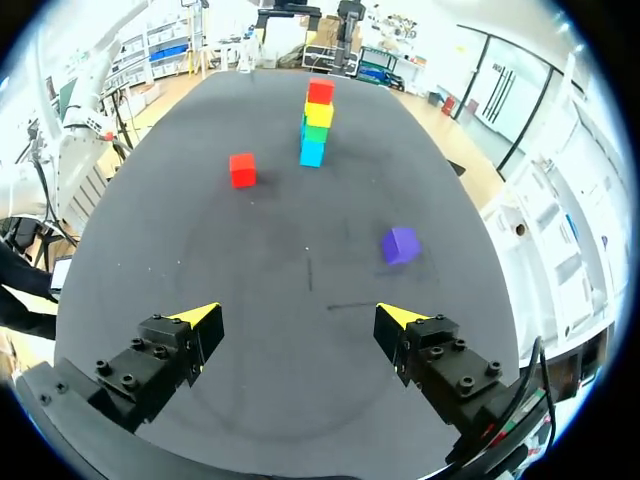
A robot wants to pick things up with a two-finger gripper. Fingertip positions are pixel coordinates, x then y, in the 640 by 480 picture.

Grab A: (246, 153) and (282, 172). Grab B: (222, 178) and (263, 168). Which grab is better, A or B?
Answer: B

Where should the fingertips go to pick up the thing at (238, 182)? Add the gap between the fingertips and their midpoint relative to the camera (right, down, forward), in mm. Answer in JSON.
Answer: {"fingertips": [[224, 177], [263, 172]], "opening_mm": 51, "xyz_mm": [-82, -76, 258]}

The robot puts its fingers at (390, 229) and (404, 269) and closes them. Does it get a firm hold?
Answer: Yes

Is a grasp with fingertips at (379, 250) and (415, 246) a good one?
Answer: Yes

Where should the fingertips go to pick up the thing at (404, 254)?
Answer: [[378, 228], [413, 272]]

